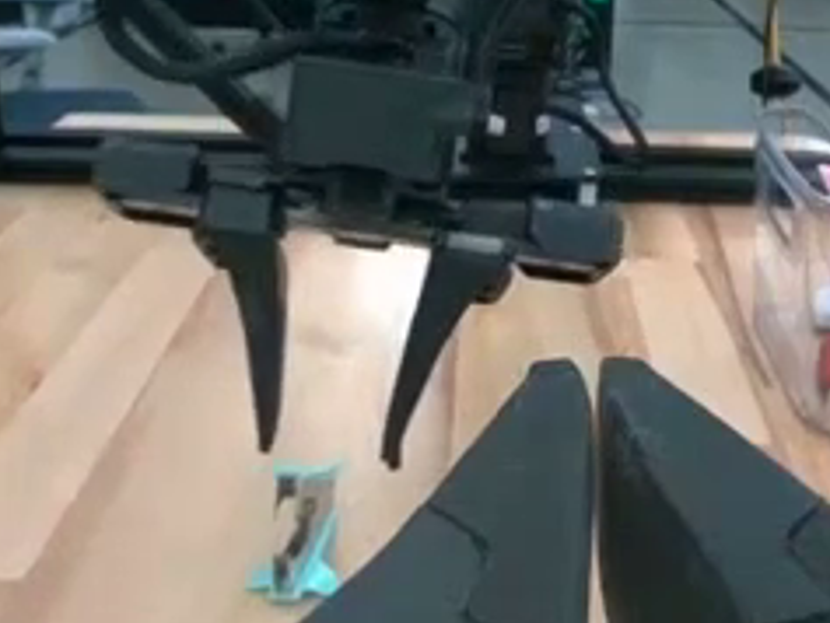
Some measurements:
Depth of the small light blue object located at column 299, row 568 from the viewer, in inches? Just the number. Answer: 15.1
